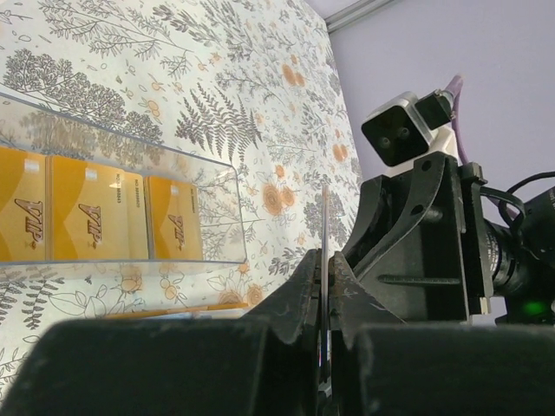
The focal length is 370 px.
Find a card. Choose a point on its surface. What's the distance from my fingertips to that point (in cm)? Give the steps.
Where the fingertips would meet: at (324, 259), depth ≈ 14.9 cm
Card: at (12, 236), depth ≈ 23.2 cm
Ahead = object depth − fingertip depth = 23.2 − 14.9 = 8.3 cm
Right of the fingertips ≈ -19.8 cm
Down from the fingertips ≈ -0.3 cm
Straight-line distance = √(ahead² + right² + down²) = √(8.3² + (-19.8)² + (-0.3)²) = 21.5 cm
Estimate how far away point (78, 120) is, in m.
0.297
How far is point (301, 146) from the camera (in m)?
0.627
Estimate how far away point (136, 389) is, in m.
0.030
